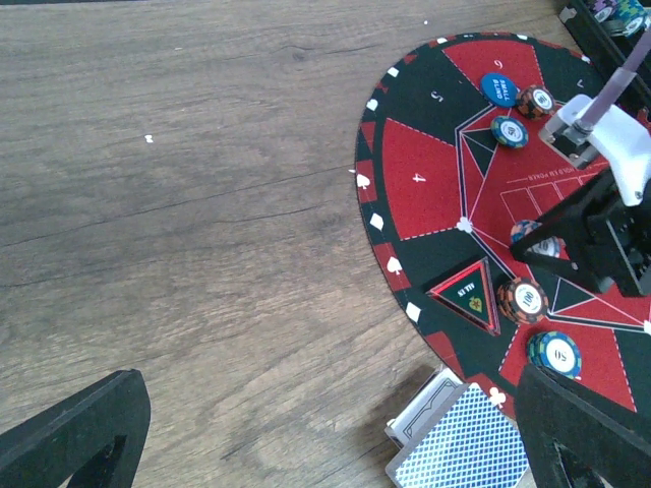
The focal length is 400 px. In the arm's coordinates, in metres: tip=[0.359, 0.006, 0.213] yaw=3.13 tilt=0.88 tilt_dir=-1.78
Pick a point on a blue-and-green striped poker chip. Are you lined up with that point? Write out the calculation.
Blue-and-green striped poker chip: at (510, 131)
Where the gripper would land if lowered straight down: (267, 415)
Error right in the image ≈ 0.242 m
Error up in the image ≈ 0.278 m
Image right, in the arm's axes = (cos(yaw), sin(yaw)) = (cos(3.13), sin(3.13)) = (-1.000, 0.012)
Image up, in the arm's axes = (-sin(yaw), cos(yaw)) = (-0.012, -1.000)
Move = error right × image right + error up × image up = 0.242 × (-1.000, 0.012) + 0.278 × (-0.012, -1.000) = (-0.245, -0.275) m
Target = tip + move = (0.359, 0.006) + (-0.245, -0.275) = (0.114, -0.269) m
Distance to move = √((-0.245)² + (-0.275)²) = 0.368 m
Lined up (within 0.02 m)? 0.368 ≥ 0.02, so no
